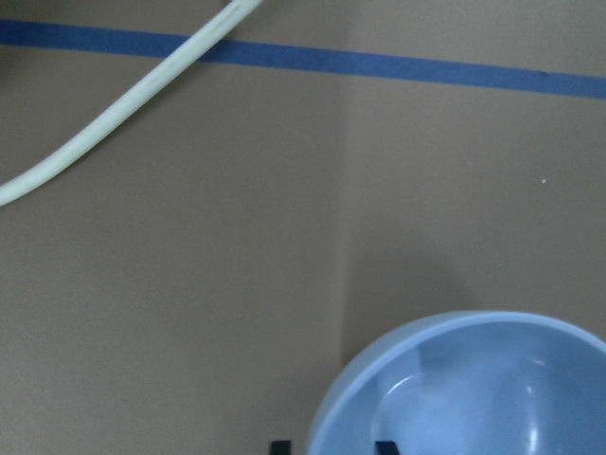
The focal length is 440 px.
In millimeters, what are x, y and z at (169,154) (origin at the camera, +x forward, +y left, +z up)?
(184, 56, 32)

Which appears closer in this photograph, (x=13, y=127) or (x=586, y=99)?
(x=13, y=127)

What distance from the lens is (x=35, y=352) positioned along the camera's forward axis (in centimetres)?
18.2

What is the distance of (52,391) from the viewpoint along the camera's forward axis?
184 millimetres

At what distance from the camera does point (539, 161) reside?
20.5cm

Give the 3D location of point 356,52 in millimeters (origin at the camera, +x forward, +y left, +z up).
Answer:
(192, -23, 77)

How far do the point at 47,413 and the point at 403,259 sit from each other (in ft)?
0.546

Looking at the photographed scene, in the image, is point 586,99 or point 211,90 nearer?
point 211,90

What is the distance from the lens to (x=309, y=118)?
191mm

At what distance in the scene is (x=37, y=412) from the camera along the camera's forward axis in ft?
0.602

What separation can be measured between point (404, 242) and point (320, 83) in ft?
0.260

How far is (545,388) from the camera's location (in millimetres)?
191

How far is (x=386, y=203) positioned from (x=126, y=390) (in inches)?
5.47

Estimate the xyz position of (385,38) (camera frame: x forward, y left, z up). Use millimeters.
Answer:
(193, -36, 84)

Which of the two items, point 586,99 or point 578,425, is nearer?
point 578,425

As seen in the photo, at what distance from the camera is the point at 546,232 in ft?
0.682

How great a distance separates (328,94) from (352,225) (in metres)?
0.058

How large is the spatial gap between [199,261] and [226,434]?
0.078 metres

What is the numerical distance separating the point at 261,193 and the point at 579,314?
0.537ft

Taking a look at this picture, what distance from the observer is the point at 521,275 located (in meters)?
0.207

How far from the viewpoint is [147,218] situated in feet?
0.606
